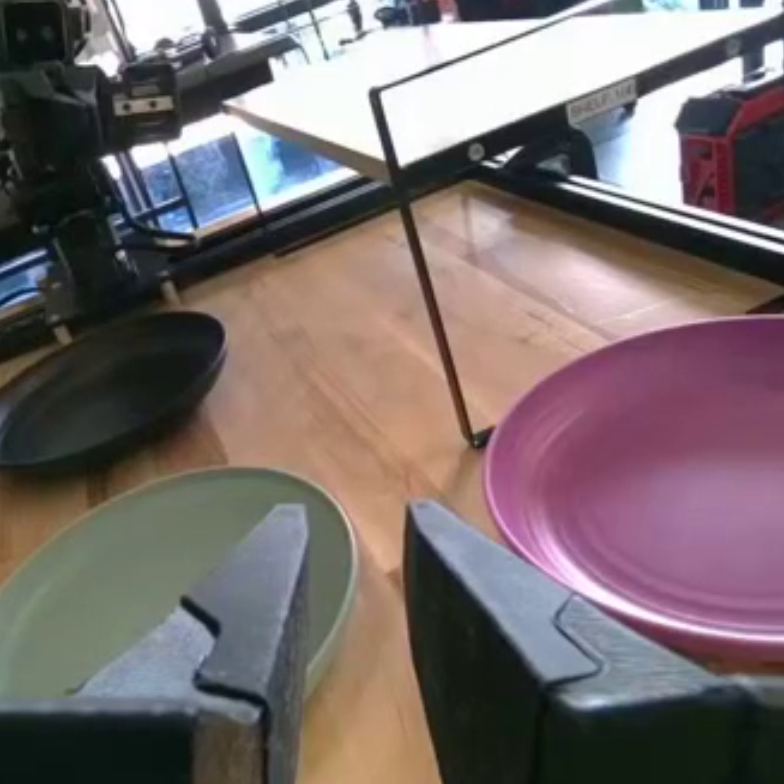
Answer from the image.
How should the gripper move sideways to line up with the purple plate at (x=758, y=475): to the left or to the right?
A: right
B: left
-> A
Work out the camera-relative left/right, up/down and forward/back move that takes the sage green plate at (x=99, y=588) to the spot where the purple plate at (x=758, y=475) is.
A: right by 11.3 inches, up by 2.5 inches, back by 2.9 inches
B: right by 11.3 inches, down by 2.5 inches, back by 2.9 inches
C: left by 11.3 inches, down by 2.5 inches, back by 2.9 inches
D: left by 11.3 inches, up by 2.5 inches, back by 2.9 inches
-> A
